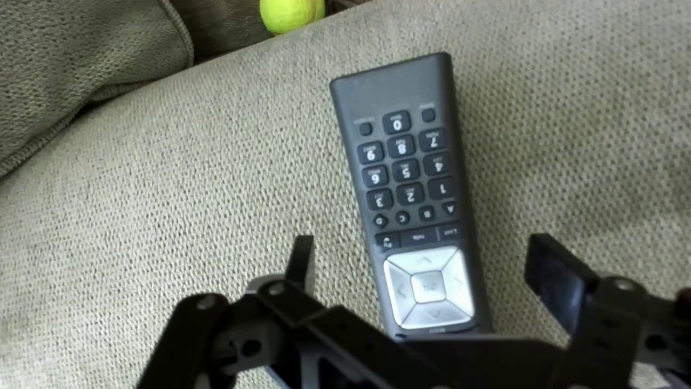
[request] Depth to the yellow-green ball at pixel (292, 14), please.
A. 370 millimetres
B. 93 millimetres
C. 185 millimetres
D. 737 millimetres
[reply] A.
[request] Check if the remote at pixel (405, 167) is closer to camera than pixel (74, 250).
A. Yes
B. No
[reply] A.
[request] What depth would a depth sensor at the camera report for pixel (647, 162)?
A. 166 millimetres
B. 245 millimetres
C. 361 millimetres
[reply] A.
